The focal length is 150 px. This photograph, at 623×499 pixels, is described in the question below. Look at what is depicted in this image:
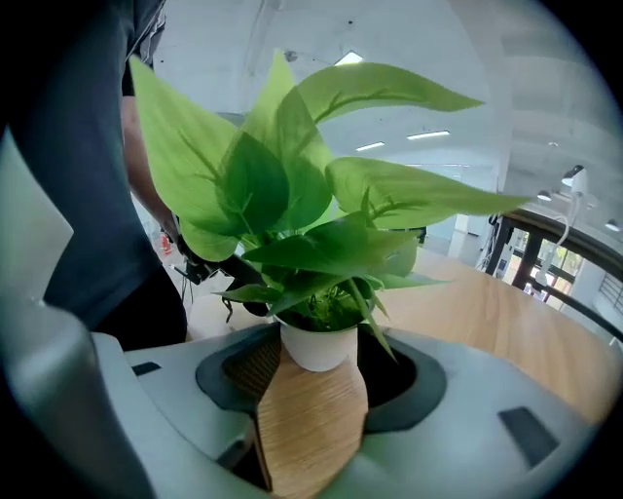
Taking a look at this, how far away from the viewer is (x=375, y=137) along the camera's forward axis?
3913 millimetres

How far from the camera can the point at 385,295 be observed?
0.306 metres

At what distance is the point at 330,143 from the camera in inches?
171.45

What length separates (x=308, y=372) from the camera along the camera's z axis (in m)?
0.159

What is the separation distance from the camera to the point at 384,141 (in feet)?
12.890

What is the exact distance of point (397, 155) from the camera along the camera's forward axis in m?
4.010

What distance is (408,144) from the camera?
11.952 ft
